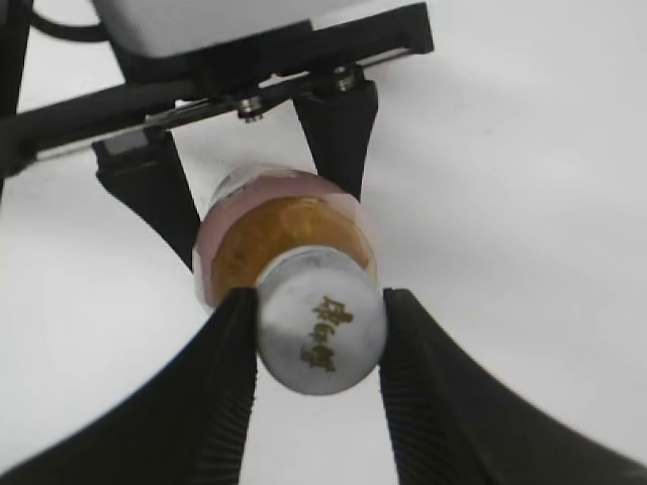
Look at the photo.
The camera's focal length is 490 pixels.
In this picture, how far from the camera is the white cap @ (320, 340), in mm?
Maybe 112 millimeters.
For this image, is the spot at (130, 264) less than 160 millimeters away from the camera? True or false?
false
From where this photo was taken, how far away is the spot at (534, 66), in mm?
Maybe 355 millimeters.
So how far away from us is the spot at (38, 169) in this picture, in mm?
Approximately 298 millimeters.
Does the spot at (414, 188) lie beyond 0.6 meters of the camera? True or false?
false
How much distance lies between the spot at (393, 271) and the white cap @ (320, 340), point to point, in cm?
Somewhere around 25.1 centimeters.
